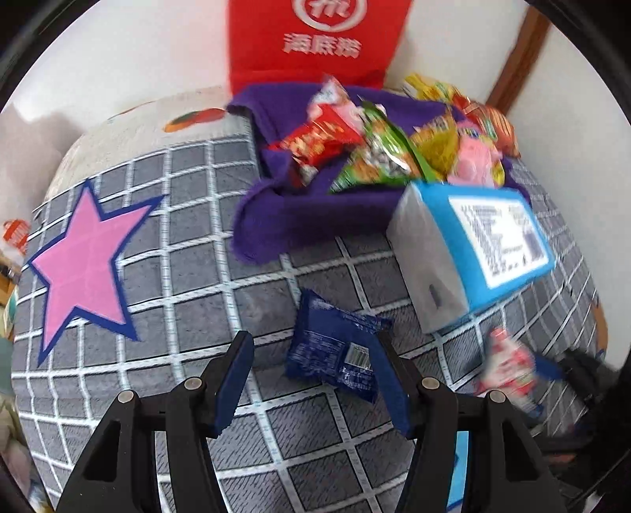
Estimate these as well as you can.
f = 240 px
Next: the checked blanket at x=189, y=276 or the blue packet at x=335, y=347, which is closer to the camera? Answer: the blue packet
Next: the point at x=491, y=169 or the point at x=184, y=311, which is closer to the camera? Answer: the point at x=184, y=311
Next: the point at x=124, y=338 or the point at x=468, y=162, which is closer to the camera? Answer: the point at x=124, y=338
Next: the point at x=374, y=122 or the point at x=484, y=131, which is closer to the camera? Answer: the point at x=374, y=122
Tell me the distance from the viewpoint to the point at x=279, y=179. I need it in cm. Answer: around 13.6 cm
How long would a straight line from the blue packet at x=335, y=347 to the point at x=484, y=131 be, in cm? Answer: around 41.1 cm
